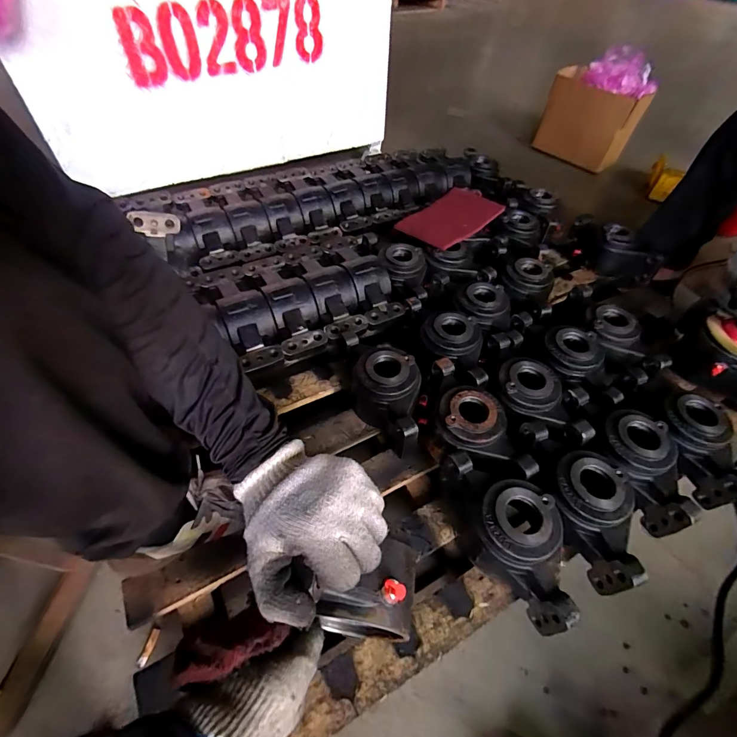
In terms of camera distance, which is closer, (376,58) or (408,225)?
(408,225)

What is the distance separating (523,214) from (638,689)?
93.2cm

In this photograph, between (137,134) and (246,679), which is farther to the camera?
(137,134)

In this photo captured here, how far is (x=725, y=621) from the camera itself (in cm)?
56.8

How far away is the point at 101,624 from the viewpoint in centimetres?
53.8

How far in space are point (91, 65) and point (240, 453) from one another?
3.748 ft

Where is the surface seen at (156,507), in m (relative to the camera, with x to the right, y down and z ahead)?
(-0.186, 0.122, 0.334)

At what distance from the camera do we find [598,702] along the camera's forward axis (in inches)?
19.84

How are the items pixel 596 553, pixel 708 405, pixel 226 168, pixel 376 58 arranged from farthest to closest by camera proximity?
pixel 376 58 → pixel 226 168 → pixel 708 405 → pixel 596 553

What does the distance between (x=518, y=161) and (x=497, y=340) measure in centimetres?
140.6

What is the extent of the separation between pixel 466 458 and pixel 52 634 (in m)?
0.622

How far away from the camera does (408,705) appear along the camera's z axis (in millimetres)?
500

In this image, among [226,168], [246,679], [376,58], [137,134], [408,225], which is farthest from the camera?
[376,58]

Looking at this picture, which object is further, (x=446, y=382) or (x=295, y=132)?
(x=295, y=132)

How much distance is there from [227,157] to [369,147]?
536mm

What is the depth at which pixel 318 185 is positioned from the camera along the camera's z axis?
97.4 centimetres

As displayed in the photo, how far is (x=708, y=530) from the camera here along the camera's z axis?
0.633 metres

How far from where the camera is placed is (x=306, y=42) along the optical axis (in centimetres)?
111.3

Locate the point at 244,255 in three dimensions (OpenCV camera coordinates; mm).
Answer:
(-278, -253, 855)

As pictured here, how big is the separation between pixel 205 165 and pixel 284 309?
76.5cm

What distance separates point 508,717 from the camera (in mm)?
493

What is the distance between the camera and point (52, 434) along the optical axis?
216 millimetres

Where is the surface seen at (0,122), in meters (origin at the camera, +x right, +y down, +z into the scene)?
(-0.204, -0.137, 0.211)
